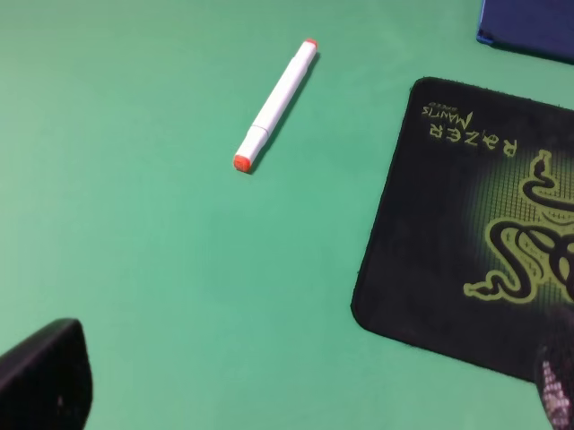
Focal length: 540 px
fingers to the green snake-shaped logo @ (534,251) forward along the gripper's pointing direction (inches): 10
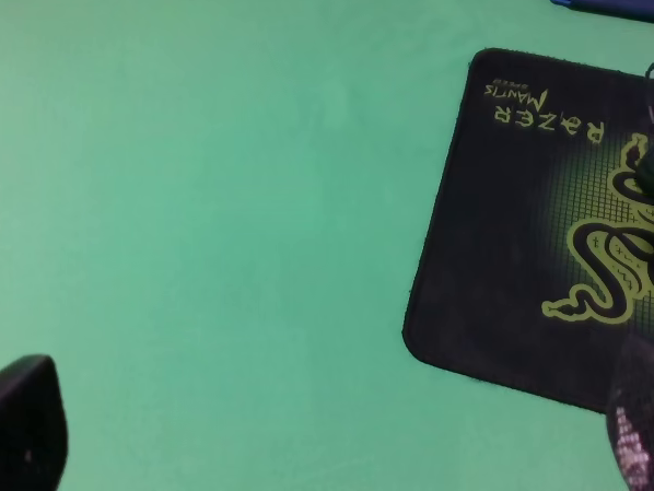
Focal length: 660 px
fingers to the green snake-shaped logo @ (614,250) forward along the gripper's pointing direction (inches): 10
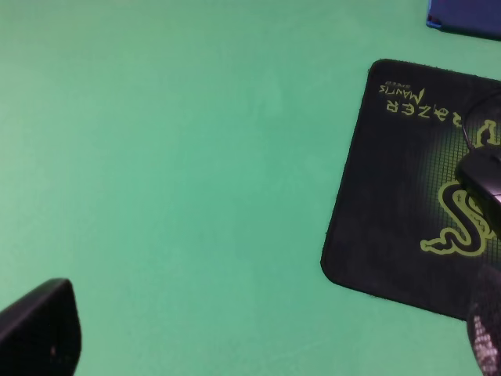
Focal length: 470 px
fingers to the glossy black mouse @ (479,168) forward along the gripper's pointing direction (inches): 11
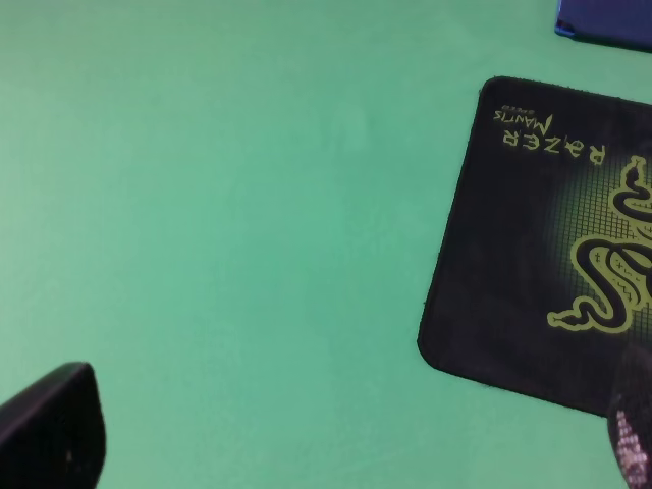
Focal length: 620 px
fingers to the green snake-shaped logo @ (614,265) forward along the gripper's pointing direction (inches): 10
